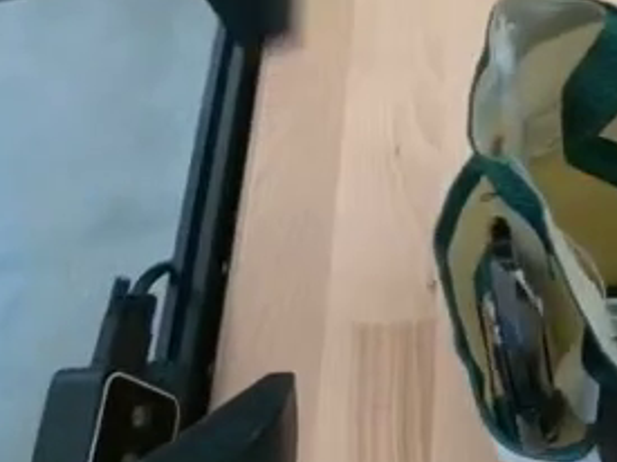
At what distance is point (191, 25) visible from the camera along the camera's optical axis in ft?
5.627

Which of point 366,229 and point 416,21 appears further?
point 416,21

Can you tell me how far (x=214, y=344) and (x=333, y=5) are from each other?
7.27 inches

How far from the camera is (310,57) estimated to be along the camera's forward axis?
0.374 m

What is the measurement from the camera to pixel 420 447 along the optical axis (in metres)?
0.263

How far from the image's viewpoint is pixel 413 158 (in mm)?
323

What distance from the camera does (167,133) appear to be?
1.586m

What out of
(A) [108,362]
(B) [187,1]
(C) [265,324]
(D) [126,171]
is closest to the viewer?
(A) [108,362]

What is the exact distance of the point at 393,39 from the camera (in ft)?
1.177

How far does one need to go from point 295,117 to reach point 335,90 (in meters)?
0.023

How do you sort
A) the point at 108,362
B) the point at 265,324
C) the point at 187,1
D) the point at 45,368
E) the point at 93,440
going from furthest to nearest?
the point at 187,1 → the point at 45,368 → the point at 265,324 → the point at 108,362 → the point at 93,440

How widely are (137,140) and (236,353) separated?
1.363 m

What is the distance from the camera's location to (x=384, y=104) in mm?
342

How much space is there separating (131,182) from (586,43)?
1466mm

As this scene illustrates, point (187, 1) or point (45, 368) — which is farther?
point (187, 1)

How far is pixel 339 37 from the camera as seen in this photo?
0.373 meters

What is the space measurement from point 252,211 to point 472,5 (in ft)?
0.471

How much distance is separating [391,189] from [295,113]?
0.070m

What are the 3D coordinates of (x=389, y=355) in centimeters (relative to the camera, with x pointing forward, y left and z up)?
(28.5, -3.2, -4.9)

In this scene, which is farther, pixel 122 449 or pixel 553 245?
pixel 122 449

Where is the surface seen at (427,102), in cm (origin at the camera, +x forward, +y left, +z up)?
(33.4, -5.5, 5.8)

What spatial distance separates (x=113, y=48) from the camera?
1775mm

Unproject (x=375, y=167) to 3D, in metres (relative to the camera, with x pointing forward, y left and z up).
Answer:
(0.328, -0.031, 0.028)
